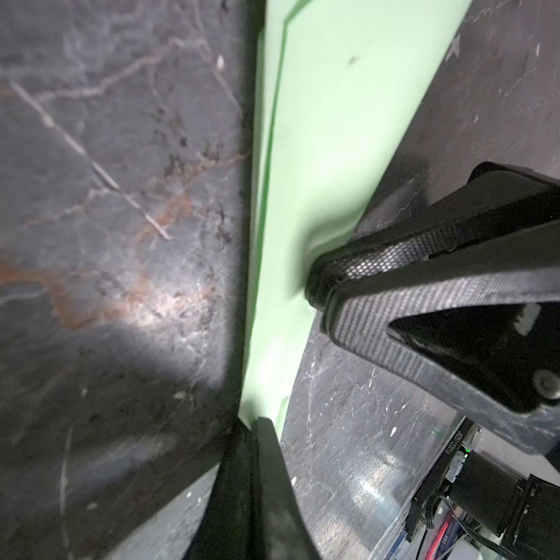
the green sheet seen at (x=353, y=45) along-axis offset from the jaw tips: 2.5 centimetres
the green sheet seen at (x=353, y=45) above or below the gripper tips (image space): Above
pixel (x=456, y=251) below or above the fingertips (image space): Above
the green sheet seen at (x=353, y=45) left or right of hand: Right
